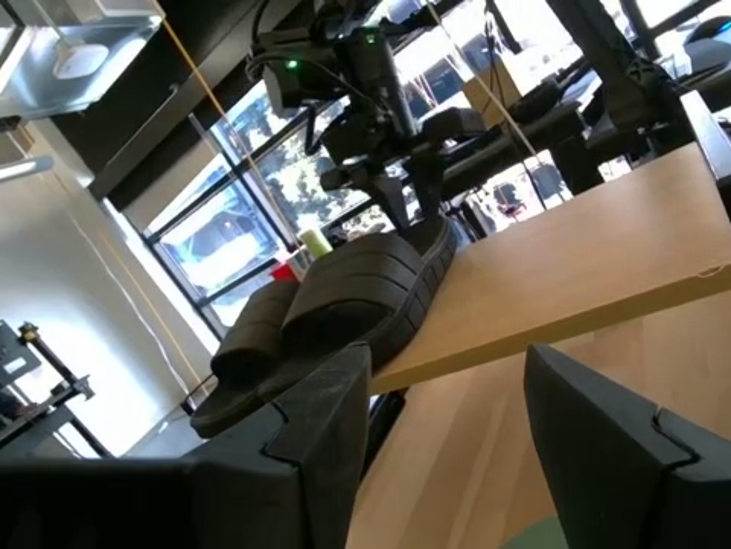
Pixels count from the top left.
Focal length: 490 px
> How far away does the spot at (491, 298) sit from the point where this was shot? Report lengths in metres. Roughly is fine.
0.30 metres
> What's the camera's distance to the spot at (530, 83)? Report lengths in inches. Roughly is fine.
49 inches
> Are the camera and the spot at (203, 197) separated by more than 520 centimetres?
no
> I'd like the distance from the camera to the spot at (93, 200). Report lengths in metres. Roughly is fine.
4.02 metres
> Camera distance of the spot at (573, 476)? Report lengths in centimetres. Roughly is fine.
8 centimetres
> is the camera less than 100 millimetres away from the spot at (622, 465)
yes
